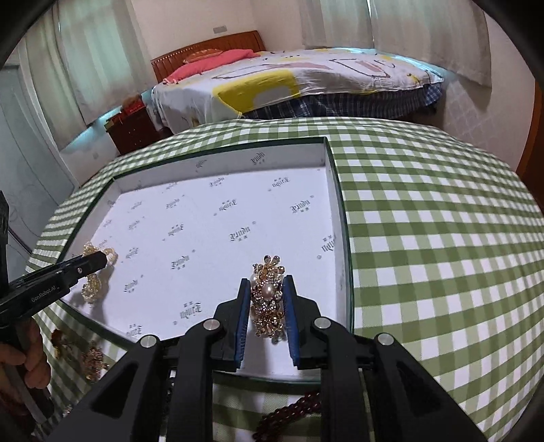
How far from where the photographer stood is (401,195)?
0.17m

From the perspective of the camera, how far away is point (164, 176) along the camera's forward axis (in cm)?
26.3

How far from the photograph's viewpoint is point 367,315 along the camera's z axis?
118 millimetres

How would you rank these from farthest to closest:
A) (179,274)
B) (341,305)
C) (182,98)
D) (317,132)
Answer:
1. (182,98)
2. (317,132)
3. (179,274)
4. (341,305)

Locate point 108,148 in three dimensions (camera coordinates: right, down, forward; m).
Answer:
(-1.815, -0.990, 1.775)

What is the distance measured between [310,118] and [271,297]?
375 millimetres

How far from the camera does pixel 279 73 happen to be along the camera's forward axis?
0.41 metres

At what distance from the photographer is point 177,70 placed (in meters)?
1.49

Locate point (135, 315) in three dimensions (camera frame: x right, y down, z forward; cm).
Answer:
(-11.3, 7.2, 14.7)

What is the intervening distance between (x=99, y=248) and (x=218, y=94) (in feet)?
1.28

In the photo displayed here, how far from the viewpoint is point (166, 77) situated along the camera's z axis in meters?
1.61

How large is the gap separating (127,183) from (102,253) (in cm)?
15.9

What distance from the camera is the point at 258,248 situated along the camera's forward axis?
168 millimetres

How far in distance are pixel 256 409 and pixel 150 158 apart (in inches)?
16.96

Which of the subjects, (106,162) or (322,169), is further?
(106,162)

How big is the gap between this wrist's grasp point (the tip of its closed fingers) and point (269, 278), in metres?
0.008

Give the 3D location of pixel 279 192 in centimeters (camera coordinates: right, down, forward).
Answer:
(1.4, -4.1, 20.5)

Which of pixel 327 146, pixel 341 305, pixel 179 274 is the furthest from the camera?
pixel 327 146

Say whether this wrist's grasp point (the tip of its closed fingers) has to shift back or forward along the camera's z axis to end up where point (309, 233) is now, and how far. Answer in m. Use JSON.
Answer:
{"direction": "forward", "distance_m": 0.038}

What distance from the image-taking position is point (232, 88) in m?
0.39

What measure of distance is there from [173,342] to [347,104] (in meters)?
0.73

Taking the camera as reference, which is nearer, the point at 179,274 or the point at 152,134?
the point at 179,274

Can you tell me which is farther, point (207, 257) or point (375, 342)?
point (207, 257)

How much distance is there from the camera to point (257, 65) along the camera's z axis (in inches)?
24.99

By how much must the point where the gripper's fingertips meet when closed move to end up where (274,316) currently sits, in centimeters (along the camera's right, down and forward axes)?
(0.5, 1.2, -1.4)

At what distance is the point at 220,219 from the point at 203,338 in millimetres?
142

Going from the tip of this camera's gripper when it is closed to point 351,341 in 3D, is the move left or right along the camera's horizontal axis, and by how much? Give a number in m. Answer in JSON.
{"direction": "right", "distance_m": 0.030}
